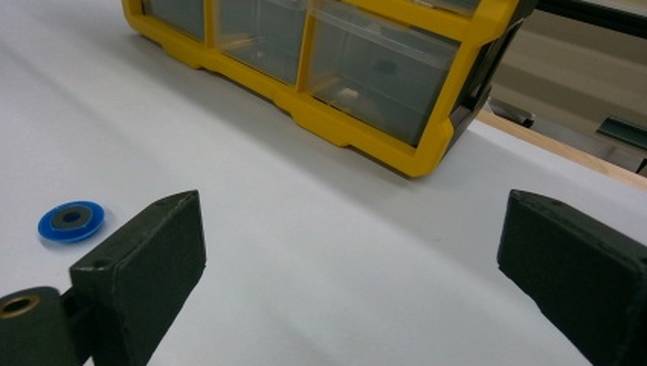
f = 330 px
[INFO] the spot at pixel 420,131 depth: 25 cm
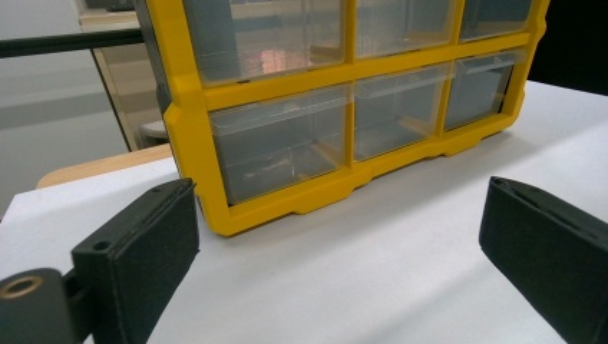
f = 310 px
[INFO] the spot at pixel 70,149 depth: 118 cm
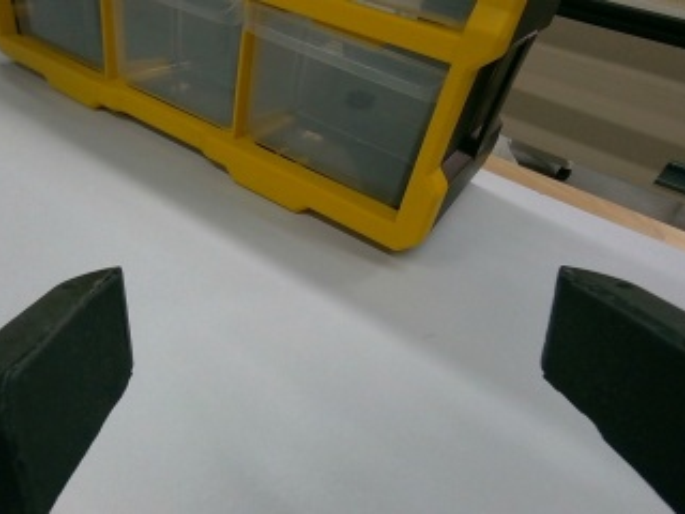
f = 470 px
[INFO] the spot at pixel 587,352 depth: 9 cm
